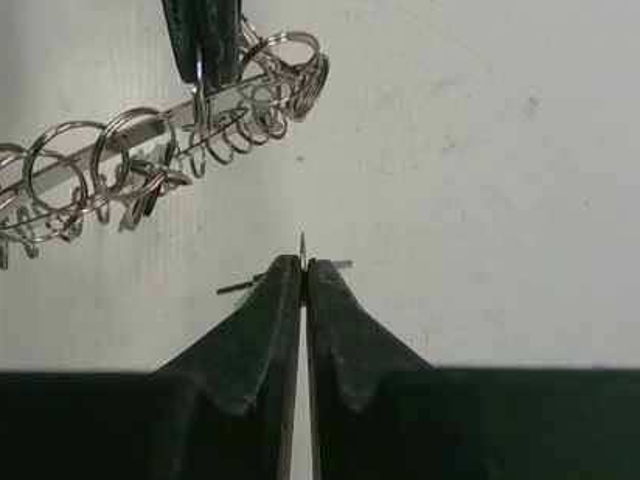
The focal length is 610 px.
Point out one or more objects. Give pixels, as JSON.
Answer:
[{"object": "keyring", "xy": [86, 174]}]

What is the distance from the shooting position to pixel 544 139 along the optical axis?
521mm

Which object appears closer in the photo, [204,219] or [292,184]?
[204,219]

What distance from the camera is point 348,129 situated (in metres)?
0.445

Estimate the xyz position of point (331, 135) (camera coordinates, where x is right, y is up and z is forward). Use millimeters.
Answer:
(8, 75, 439)

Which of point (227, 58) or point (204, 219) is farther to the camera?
point (204, 219)

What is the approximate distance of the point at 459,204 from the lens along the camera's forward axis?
1.578ft

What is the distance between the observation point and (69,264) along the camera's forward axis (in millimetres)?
364

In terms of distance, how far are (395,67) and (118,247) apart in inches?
9.60

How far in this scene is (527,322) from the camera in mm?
502

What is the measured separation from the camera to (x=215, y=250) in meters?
0.400

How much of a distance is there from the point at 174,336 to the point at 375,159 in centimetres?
19.0

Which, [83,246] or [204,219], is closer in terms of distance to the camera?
[83,246]

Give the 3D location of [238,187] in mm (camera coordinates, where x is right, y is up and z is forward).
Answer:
(-55, 36, 409)

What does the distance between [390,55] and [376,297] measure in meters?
0.184

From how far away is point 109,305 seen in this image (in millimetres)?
372

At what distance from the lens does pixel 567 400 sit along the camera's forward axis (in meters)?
0.033

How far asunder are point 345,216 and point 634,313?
298 mm
